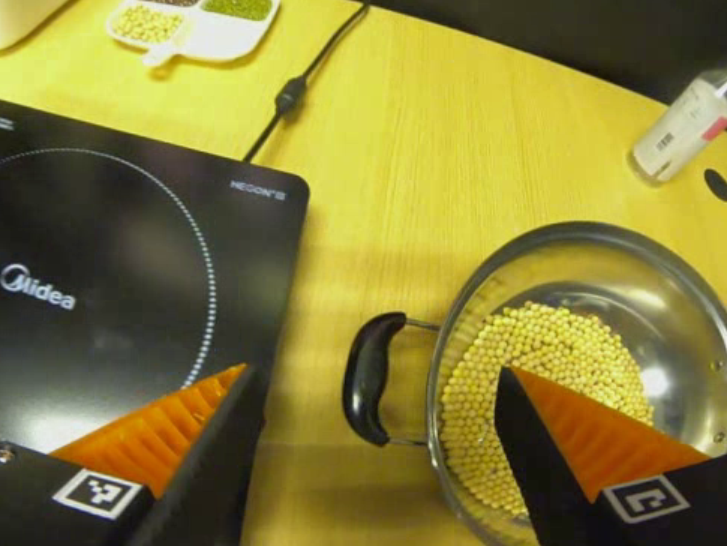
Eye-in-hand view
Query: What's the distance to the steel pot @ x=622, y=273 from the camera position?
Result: It's 305 mm away.
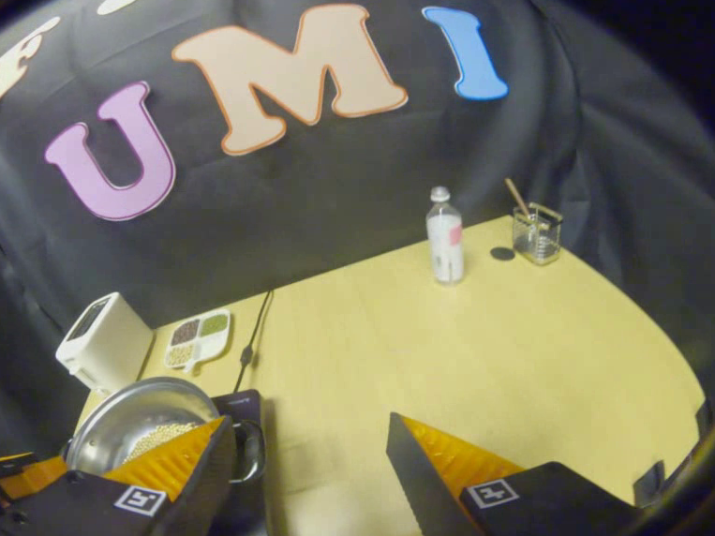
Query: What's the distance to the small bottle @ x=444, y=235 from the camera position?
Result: It's 490 mm away.
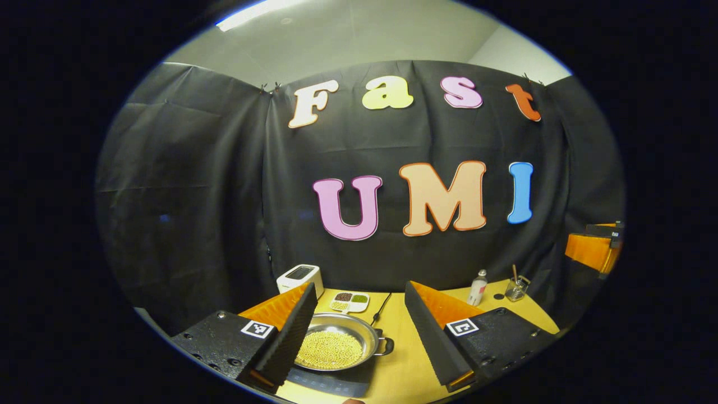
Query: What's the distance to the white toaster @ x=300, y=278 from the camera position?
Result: It's 620 mm away.
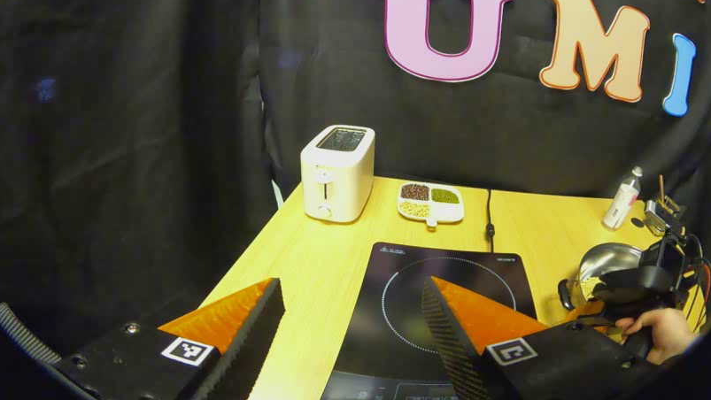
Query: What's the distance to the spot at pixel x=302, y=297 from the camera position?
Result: It's 417 mm away.
